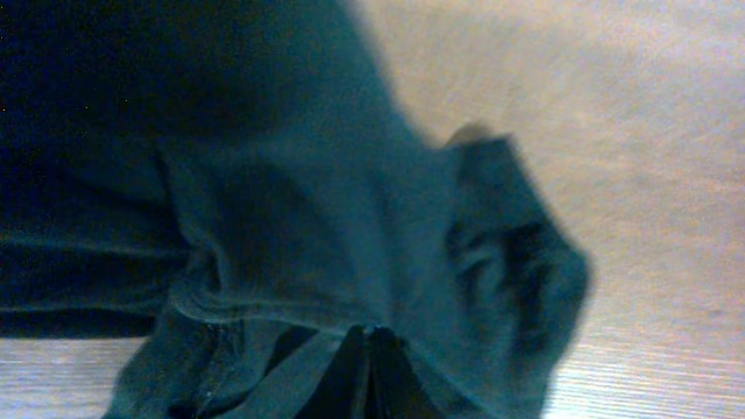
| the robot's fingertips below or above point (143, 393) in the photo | above |
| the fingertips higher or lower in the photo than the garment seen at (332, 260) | lower |
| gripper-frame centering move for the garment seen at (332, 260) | left 20 millimetres, down 35 millimetres |
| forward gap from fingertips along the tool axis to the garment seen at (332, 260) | 96 millimetres |
